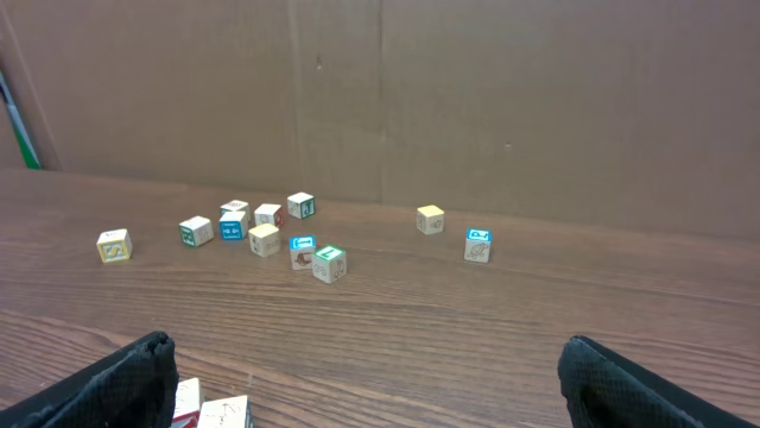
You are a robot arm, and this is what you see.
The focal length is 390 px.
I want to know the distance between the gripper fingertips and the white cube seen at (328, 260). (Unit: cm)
34.5
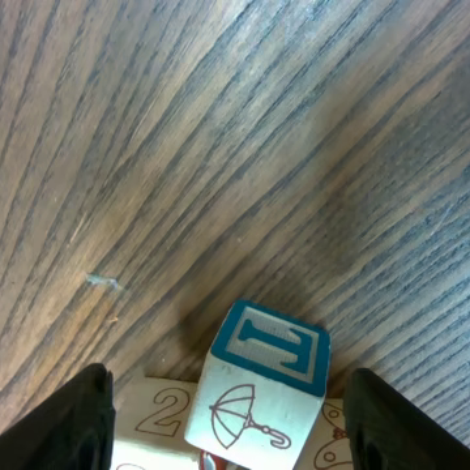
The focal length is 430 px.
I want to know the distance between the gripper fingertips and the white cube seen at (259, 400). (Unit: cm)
1.0
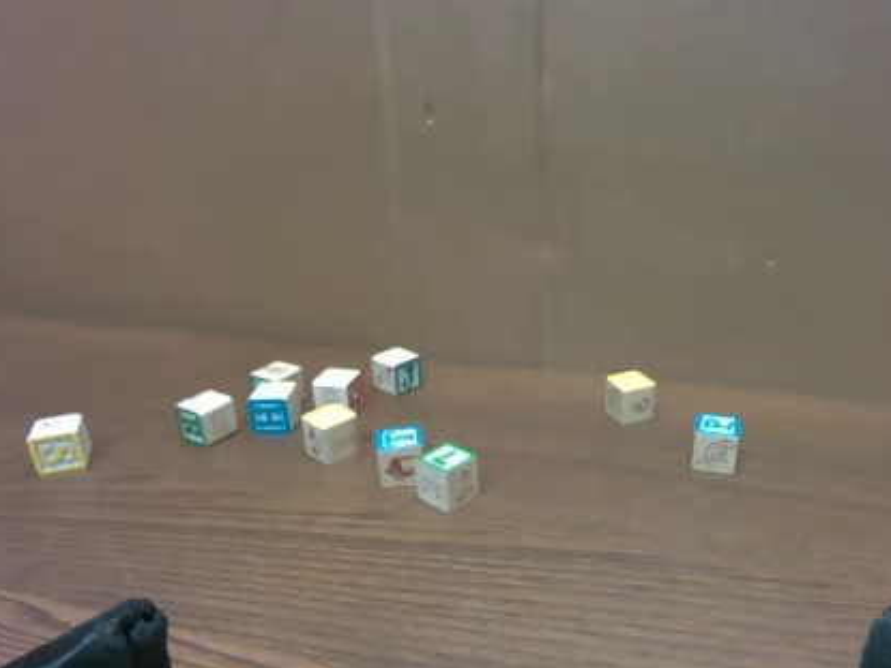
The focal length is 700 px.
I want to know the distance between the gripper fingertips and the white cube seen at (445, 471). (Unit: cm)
34.5
